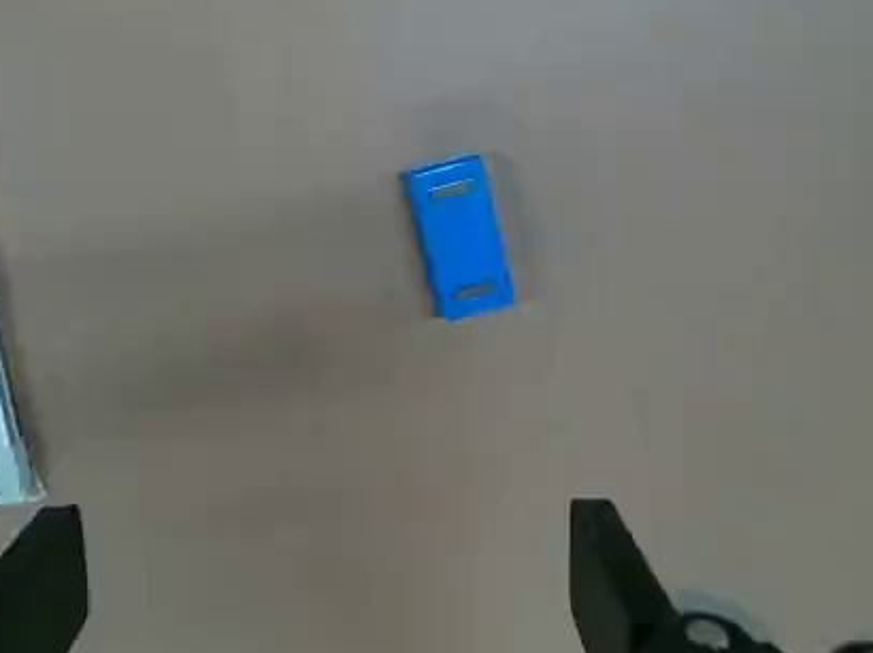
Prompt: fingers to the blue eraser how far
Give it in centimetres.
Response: 41.7

